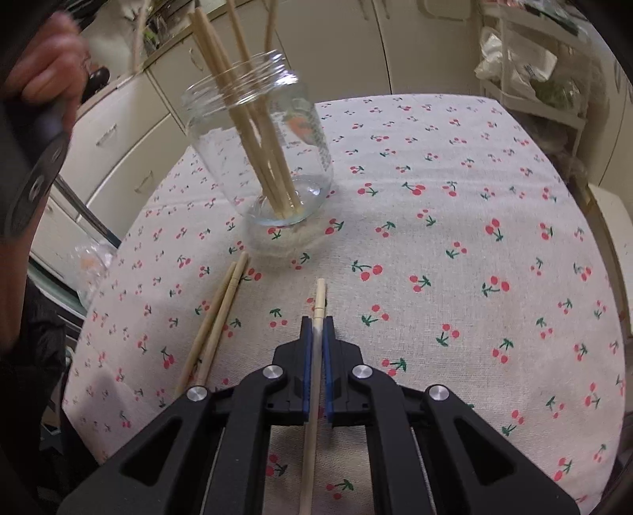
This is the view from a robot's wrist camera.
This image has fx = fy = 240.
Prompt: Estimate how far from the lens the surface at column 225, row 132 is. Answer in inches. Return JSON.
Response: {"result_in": 4.5}

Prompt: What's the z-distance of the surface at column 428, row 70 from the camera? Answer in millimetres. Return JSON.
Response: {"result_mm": 578}

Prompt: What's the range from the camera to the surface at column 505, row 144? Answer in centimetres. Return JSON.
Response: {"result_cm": 16.5}

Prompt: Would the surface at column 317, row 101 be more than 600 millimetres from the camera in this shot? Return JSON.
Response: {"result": true}

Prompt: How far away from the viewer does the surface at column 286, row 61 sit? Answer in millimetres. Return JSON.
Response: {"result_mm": 695}

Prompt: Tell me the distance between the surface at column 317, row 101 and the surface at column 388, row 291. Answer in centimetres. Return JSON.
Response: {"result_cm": 99.3}

